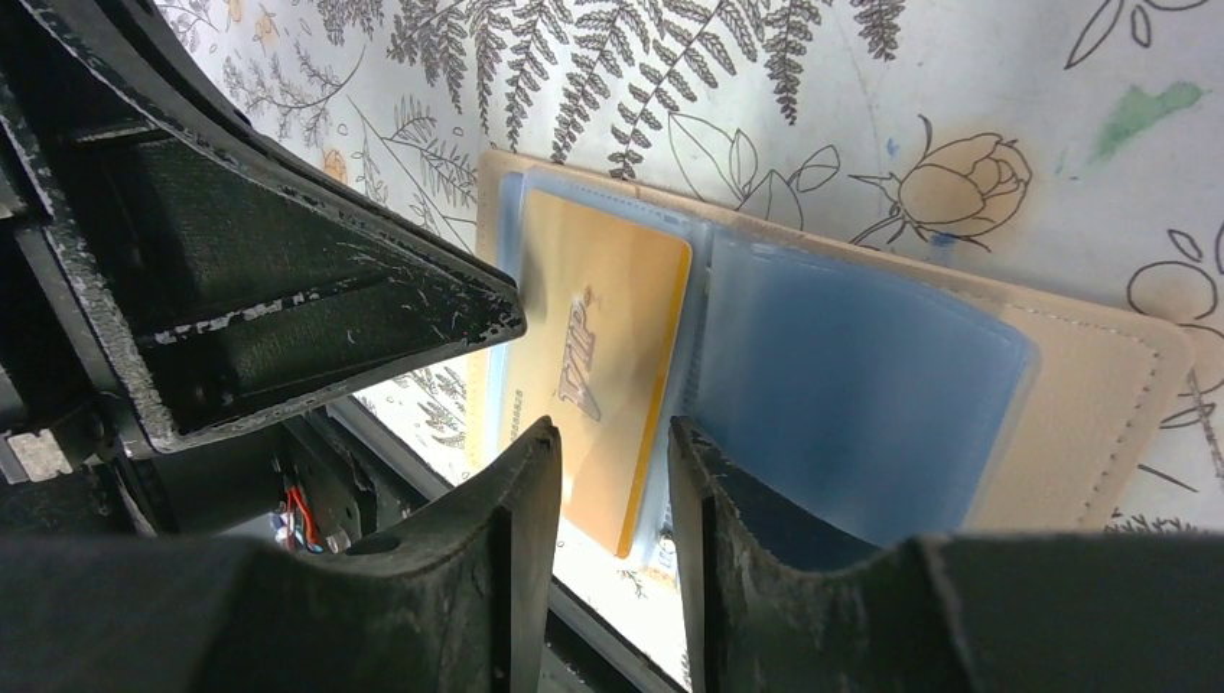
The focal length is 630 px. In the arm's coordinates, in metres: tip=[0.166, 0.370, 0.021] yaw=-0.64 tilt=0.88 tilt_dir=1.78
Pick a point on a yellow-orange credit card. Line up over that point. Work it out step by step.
Yellow-orange credit card: pixel (605, 266)
Where the gripper would land: (648, 413)
Error right in the picture: about -0.014 m
Error up in the picture: about 0.036 m
Picture right, in the arm's axes = (cos(yaw), sin(yaw)) = (cos(-0.64), sin(-0.64)) = (0.802, -0.597)
Picture up, in the arm's axes = (-sin(yaw), cos(yaw)) = (0.597, 0.802)
Move = error right * picture right + error up * picture up = -0.014 * (0.802, -0.597) + 0.036 * (0.597, 0.802) = (0.010, 0.037) m
New position = tip + move = (0.166, 0.370) + (0.010, 0.037) = (0.176, 0.407) m
Length of the move = sqrt(0.010^2 + 0.037^2) = 0.038 m
Lined up before moving (within 0.02 m)? 0.038 >= 0.02, so no
